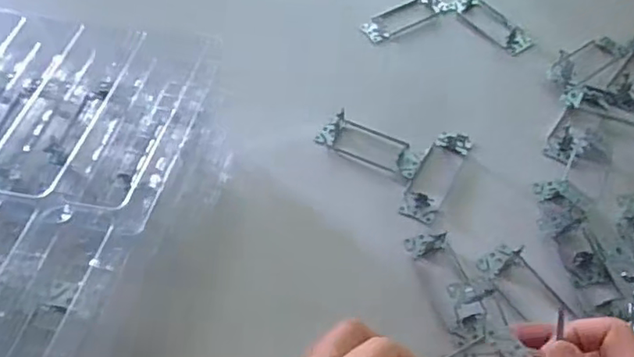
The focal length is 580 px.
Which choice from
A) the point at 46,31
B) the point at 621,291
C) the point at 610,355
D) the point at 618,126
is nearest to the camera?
the point at 610,355

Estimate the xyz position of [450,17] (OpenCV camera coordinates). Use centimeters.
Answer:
(15.1, -18.2, 65.7)

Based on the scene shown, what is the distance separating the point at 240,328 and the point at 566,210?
0.298m

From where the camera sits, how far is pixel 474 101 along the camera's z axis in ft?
1.887

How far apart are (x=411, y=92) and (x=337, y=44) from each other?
0.101 meters

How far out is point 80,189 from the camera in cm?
40.3

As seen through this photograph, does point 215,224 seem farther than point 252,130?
No

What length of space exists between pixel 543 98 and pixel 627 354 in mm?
305

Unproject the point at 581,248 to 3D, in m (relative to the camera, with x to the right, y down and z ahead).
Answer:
(0.221, 0.058, 0.475)

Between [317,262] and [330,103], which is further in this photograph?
[330,103]

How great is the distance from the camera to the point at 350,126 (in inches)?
22.48

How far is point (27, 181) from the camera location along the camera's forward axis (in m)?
0.415

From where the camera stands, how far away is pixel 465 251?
48.7cm

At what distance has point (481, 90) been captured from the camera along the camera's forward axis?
0.582 metres

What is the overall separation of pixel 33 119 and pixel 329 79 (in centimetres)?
28.3

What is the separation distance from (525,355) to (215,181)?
26.7cm

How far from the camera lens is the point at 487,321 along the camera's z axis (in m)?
0.451

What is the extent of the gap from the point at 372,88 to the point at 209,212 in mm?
224

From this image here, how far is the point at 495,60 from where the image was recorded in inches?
23.81

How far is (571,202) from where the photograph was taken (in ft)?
1.633

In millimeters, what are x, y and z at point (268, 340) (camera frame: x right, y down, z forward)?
(-40, 136, 484)

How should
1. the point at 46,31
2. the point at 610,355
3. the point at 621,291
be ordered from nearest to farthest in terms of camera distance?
the point at 610,355 → the point at 621,291 → the point at 46,31

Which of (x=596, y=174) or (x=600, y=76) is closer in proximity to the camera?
(x=596, y=174)
